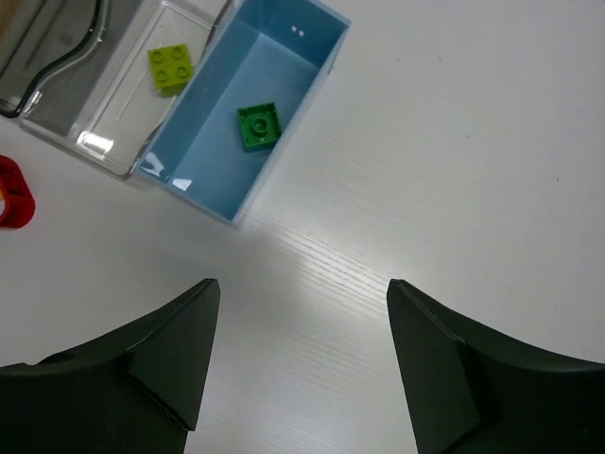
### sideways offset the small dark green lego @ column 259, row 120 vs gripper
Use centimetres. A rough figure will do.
4cm to the left.

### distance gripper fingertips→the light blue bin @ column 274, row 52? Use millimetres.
About 252mm.

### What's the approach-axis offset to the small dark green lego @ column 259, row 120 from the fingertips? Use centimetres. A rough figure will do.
The small dark green lego @ column 259, row 120 is 19cm ahead.

